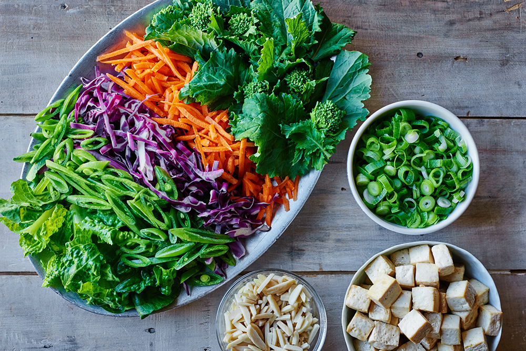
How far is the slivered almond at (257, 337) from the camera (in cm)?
69.1
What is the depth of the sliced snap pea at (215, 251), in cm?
69.8
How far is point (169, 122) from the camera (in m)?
0.698
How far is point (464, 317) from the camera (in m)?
0.690
